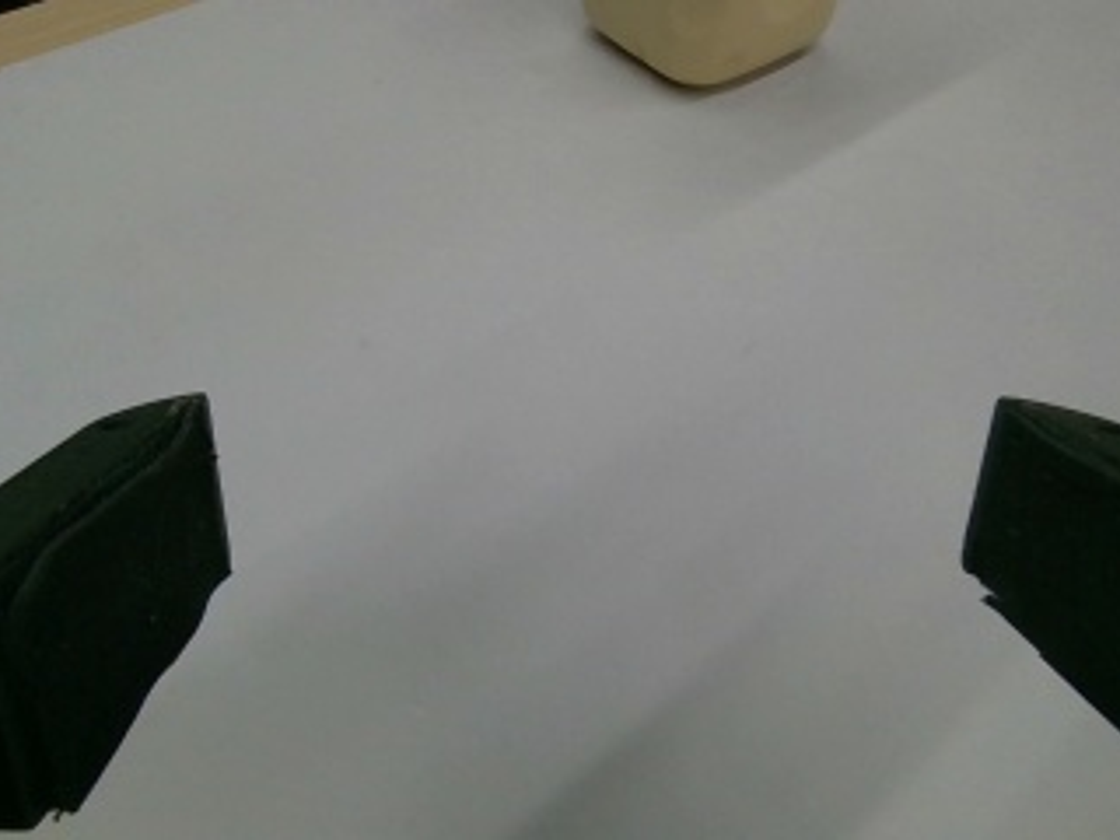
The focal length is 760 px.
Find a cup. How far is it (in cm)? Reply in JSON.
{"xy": [712, 40], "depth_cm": 26.9}
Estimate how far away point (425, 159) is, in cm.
27.3
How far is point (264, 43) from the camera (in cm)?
32.1
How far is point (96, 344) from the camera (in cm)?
22.5
